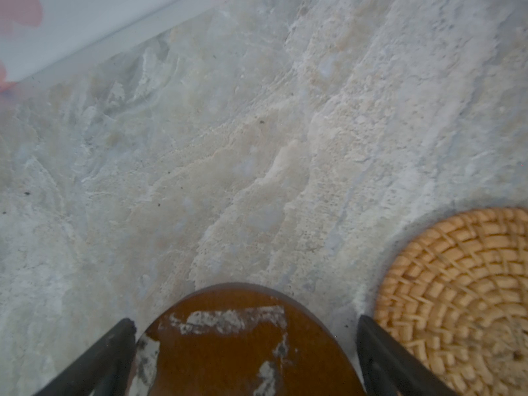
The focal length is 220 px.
the rattan coaster located at <478, 301> camera depth ... 9.0 centimetres.
side offset from the jaws to the dark wooden coaster located at <231, 356> ... 0.3 centimetres to the left.
fingertip-to-rattan coaster located at <478, 301> lateral offset ... 9.7 centimetres to the right.
